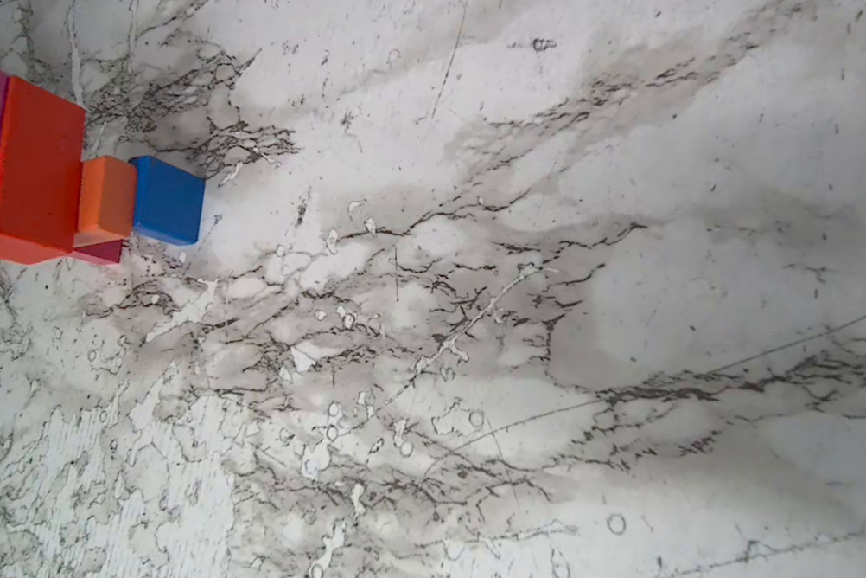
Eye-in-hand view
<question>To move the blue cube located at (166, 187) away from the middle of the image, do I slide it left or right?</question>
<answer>Left.</answer>
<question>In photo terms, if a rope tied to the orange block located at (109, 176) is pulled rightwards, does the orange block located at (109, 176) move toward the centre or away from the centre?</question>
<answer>Toward the centre.</answer>
